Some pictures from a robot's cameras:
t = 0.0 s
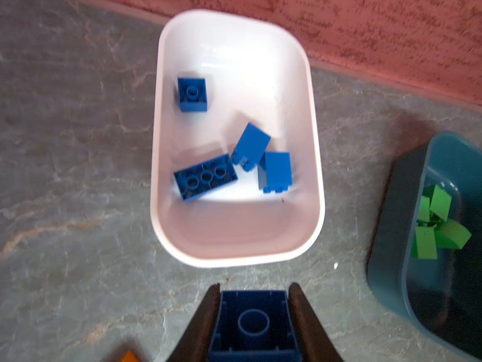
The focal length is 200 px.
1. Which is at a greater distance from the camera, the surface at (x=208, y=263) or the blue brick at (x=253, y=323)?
the surface at (x=208, y=263)
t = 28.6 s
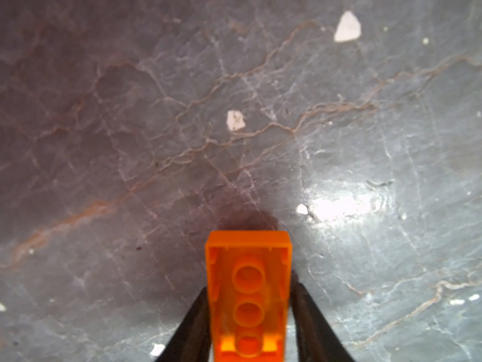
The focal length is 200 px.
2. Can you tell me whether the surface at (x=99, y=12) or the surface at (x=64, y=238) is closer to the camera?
the surface at (x=99, y=12)
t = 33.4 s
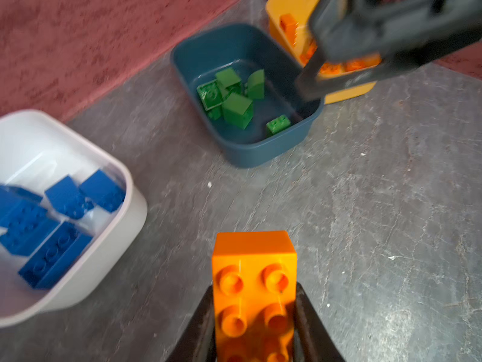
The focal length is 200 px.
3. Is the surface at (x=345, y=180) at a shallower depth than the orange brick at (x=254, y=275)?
no
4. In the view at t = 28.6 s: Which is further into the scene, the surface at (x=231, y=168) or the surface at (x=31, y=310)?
the surface at (x=31, y=310)
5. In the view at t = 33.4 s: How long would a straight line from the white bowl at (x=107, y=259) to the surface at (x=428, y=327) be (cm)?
34.8cm
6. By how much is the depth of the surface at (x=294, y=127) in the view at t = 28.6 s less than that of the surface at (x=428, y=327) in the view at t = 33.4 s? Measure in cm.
12.4cm
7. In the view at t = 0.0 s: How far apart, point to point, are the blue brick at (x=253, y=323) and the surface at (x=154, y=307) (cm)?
18.3cm
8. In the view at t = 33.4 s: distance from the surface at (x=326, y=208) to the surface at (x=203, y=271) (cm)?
17.4cm
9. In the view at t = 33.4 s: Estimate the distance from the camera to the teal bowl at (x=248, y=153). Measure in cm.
25.4cm
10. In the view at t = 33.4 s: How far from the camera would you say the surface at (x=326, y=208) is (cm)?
26.7cm
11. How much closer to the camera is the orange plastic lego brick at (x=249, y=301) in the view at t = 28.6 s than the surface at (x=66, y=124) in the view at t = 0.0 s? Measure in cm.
15.9cm
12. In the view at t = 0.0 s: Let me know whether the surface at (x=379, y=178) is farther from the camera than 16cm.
yes
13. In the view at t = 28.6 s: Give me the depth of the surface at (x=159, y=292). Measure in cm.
10.0cm
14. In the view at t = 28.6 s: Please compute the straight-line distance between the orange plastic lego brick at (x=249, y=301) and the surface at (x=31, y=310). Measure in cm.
11.1cm
